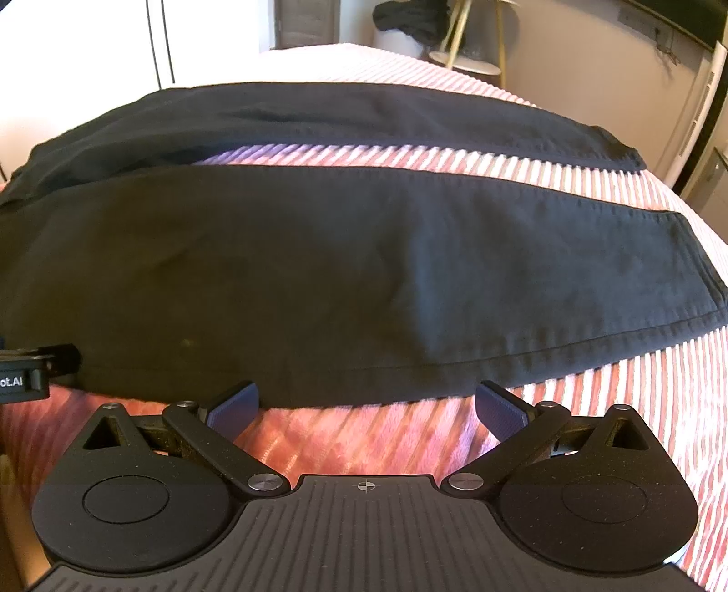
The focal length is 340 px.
In this image, which is closer: the spot at (309, 28) or the spot at (232, 397)? Use a full sentence.
Of the spot at (309, 28) and the spot at (232, 397), nearest the camera position is the spot at (232, 397).
What's the camera's distance to the spot at (192, 552)? I need it in centimeters. Use a full sentence.
The camera sees the spot at (192, 552) at a depth of 3.8 cm.
Report the depth difference of the spot at (226, 35) with respect to the spot at (502, 331). I need it in centimeters. Use a full sentence.
Compared with the spot at (502, 331), the spot at (226, 35) is farther from the lens by 77.3 cm.
Distance from camera to the spot at (472, 569): does it exceed 7 cm? (yes/no)
no
Camera distance of the spot at (387, 363)? I need it in centimeters. Use a full sentence.
From the lens, the spot at (387, 363) is about 17.9 cm away.
